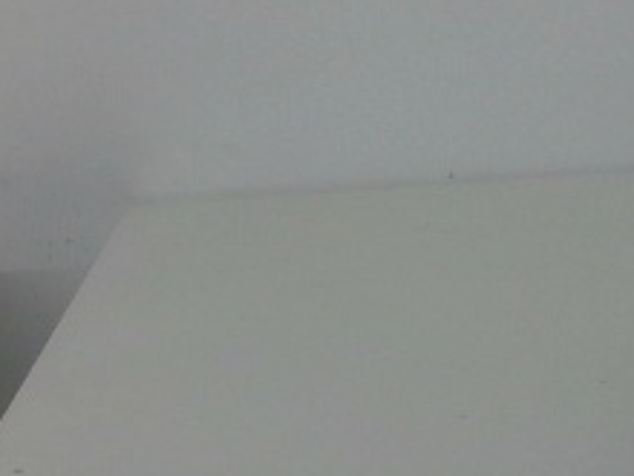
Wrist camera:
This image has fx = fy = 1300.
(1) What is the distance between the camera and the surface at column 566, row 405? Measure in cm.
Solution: approximately 45.6 cm
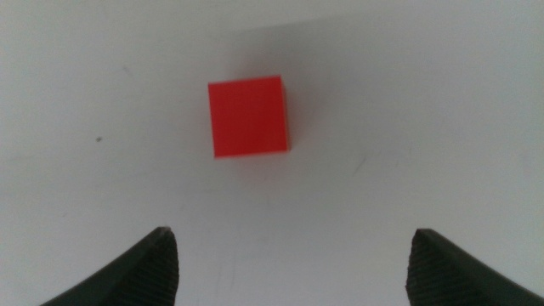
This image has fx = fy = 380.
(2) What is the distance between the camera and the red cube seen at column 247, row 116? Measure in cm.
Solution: approximately 23.7 cm
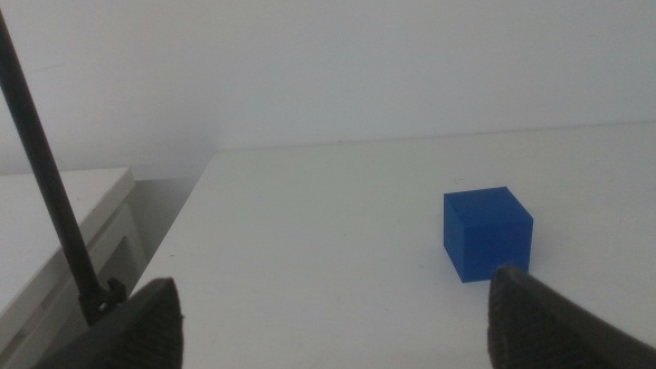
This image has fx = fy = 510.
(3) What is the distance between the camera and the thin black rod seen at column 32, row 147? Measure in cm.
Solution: approximately 42.1 cm
